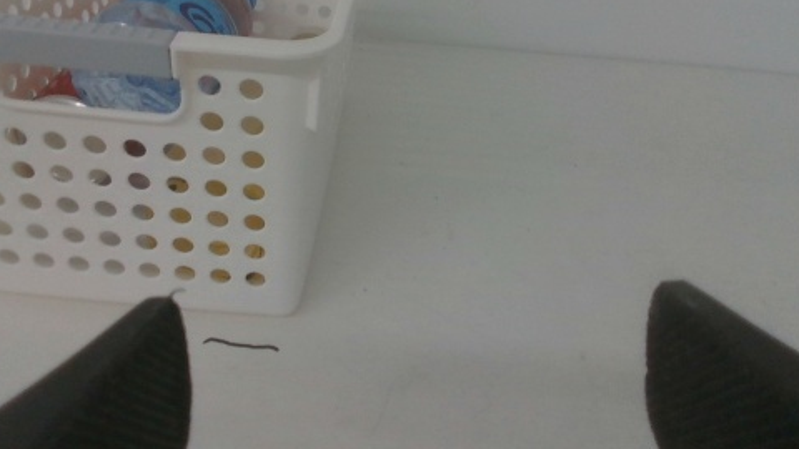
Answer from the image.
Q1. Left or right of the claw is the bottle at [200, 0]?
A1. Left for the bottle at [200, 0].

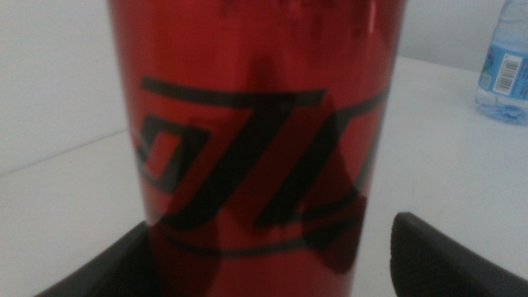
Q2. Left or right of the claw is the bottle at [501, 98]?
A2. Right for the bottle at [501, 98].

